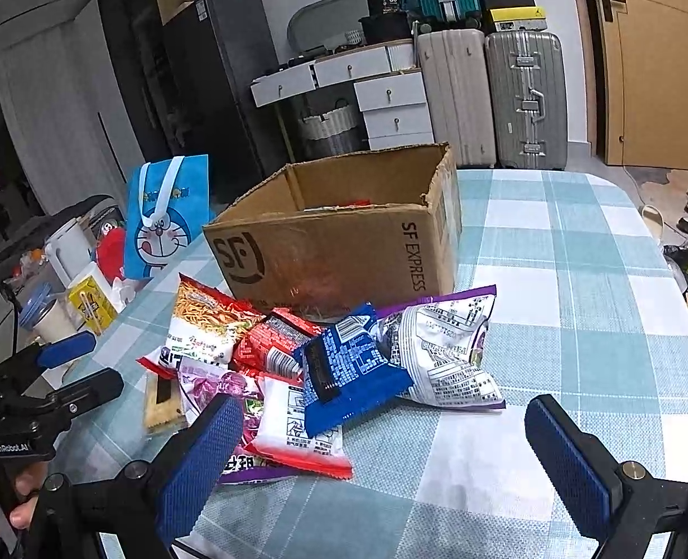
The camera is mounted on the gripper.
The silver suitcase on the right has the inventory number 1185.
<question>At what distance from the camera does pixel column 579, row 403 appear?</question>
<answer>I'd estimate 7.2 inches.</answer>
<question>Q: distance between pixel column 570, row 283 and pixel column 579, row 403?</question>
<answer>5.3 inches or so.</answer>
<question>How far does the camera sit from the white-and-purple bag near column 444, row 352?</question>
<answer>It's roughly 8.1 inches from the lens.</answer>
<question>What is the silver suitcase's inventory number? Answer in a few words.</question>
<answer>Inventory number 1185</answer>
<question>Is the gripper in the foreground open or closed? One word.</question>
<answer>Open</answer>
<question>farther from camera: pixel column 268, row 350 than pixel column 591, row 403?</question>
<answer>Yes</answer>
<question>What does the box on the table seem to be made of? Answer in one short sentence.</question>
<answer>It seems to be made of cardboard.</answer>
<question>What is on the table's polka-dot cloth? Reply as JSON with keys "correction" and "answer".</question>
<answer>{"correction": "The cloth is checked, not polka-dot.", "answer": "A box and a pile of packets"}</answer>
